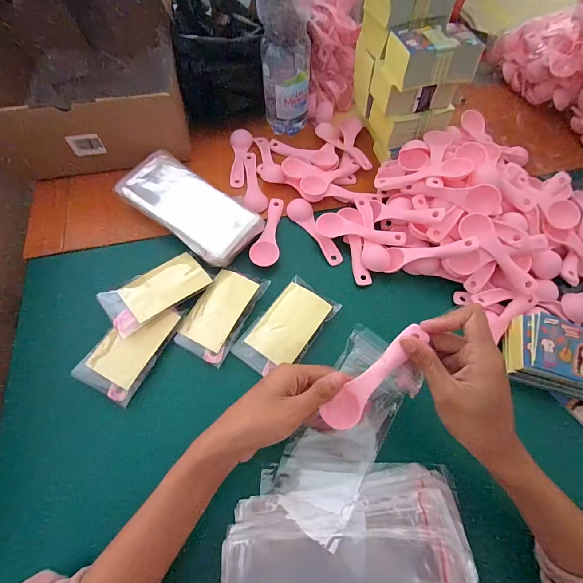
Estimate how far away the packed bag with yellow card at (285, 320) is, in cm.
36.1
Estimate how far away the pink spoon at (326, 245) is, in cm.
43.0
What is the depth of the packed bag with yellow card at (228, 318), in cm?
36.7
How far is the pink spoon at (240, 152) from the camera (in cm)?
49.0
